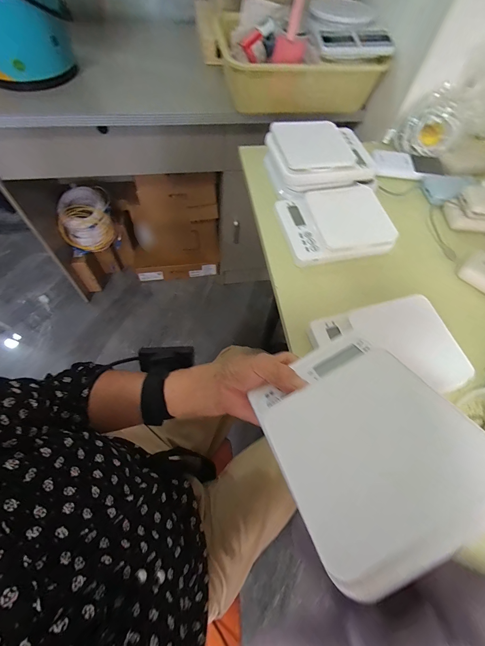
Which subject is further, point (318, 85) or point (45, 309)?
point (45, 309)

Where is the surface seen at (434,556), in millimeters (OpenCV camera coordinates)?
(107, 131, 163)

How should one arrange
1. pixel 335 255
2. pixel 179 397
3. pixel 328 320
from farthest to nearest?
1. pixel 335 255
2. pixel 328 320
3. pixel 179 397

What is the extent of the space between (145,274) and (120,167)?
1.757ft

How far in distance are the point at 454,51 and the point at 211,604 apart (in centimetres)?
100.7

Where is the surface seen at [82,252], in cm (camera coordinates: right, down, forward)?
(-63.1, -28.1, 114.6)

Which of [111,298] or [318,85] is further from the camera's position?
[111,298]

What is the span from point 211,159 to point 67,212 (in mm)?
593

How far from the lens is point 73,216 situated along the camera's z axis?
1.050 m

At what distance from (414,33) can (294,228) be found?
49.6 centimetres

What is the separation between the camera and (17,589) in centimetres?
16.8

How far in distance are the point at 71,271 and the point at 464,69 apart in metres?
1.346

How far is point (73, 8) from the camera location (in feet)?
2.260

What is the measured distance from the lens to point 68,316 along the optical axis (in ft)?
4.197

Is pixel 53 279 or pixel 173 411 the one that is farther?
pixel 53 279

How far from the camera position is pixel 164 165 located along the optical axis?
825 mm

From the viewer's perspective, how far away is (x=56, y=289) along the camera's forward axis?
130.7cm

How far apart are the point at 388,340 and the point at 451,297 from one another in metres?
0.165

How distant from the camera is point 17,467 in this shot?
0.205 m

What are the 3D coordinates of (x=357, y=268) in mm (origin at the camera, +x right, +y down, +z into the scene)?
(184, -88, 465)

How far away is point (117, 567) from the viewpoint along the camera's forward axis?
230mm

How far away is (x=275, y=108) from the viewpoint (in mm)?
723

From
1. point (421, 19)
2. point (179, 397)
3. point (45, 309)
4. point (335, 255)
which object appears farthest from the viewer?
point (45, 309)
